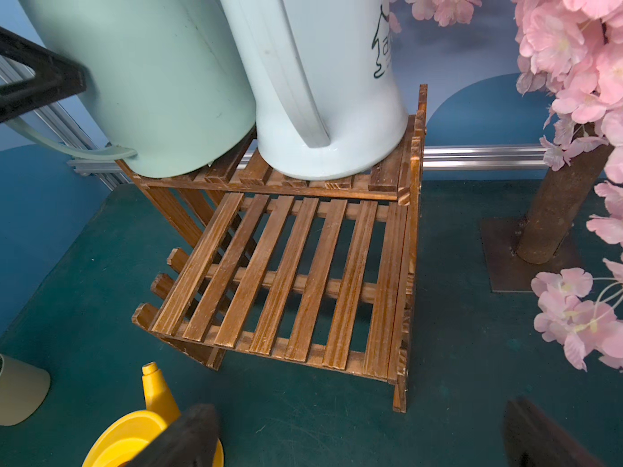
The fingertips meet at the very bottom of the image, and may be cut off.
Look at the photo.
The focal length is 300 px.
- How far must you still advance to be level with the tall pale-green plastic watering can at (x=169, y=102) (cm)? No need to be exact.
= 19
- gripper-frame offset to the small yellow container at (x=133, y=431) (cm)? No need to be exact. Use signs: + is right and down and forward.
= [-23, 21, 15]
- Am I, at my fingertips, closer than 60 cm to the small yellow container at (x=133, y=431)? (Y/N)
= Y.
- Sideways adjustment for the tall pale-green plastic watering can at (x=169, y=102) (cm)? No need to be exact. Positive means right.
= -14
